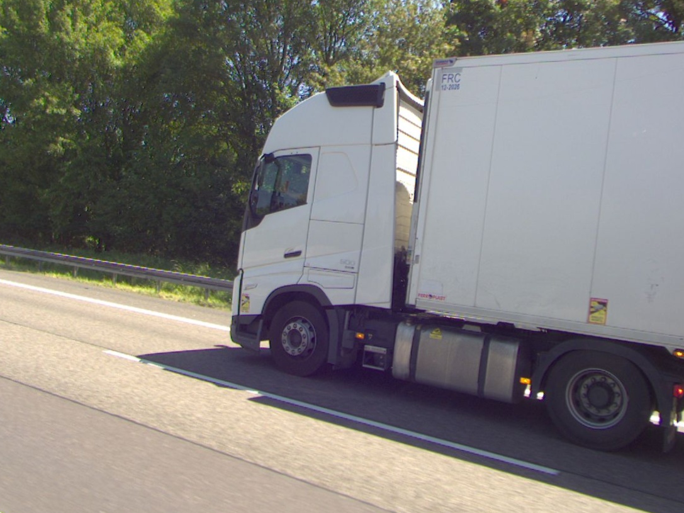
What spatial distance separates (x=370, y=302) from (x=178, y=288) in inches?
567

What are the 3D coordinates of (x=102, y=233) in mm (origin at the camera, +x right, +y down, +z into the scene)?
(-10661, -952, 27590)

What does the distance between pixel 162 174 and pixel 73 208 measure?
14.2ft

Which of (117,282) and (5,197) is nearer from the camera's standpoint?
(117,282)

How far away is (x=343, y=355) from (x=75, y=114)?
73.4 feet

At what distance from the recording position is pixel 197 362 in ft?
27.9

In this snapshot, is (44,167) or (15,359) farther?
(44,167)

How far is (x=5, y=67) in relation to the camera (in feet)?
90.1

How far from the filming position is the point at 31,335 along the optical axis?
9.10 meters

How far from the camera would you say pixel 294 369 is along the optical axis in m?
8.77

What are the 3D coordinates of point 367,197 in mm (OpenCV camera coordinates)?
(314, -721, 7887)

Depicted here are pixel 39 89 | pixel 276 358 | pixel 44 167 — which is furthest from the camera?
pixel 44 167

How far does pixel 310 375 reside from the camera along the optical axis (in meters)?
8.54

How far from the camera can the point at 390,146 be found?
7783 mm

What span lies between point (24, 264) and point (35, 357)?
19769 mm

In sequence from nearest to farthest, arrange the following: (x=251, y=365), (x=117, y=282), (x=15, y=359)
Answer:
1. (x=15, y=359)
2. (x=251, y=365)
3. (x=117, y=282)

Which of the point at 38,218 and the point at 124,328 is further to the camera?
the point at 38,218

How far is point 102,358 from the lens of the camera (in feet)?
26.0

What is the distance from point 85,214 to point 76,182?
237 centimetres

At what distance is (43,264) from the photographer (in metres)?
24.3

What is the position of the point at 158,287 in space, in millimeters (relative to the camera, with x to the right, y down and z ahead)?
(-5573, 907, 18733)

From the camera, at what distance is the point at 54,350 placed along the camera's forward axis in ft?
26.6

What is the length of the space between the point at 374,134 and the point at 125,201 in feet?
65.7
